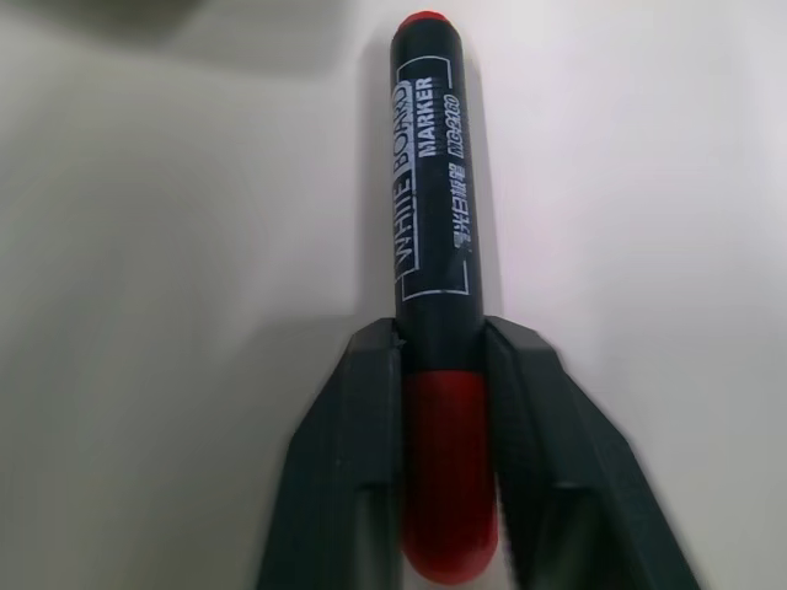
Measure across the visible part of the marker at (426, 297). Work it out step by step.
Real size: about 1.6 cm
Endpoints: (396, 299), (481, 296)
Size in pixels = sqrt((481 - 396)^2 + (299 - 296)^2) = 85 px
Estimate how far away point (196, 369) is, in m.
0.10
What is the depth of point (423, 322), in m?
0.09
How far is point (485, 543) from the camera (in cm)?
7.9
